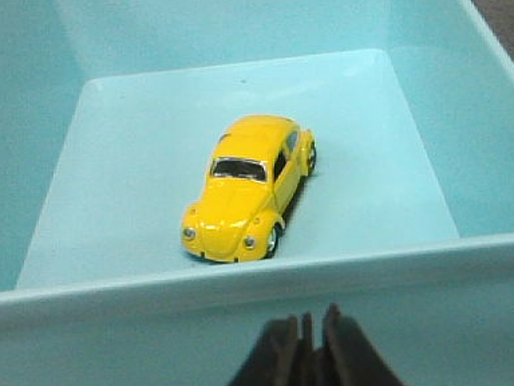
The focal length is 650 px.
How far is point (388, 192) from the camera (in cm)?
35.5
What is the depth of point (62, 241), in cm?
34.3
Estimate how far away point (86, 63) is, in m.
0.463
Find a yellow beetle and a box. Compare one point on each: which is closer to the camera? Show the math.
Yellow beetle: pixel (264, 154), depth ≈ 32.4 cm
Box: pixel (54, 329), depth ≈ 19.0 cm
Depths: 19.0 < 32.4
Answer: box
